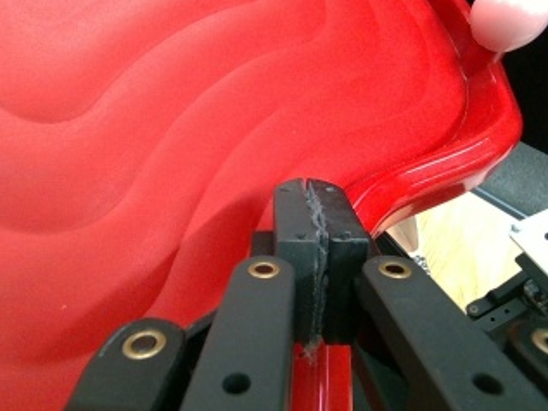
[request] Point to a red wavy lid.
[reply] (116, 171)
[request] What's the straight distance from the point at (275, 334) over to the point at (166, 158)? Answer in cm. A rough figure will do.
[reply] about 11 cm
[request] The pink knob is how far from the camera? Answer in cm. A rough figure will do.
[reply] about 16 cm
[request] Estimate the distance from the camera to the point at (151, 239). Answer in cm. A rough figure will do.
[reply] about 14 cm
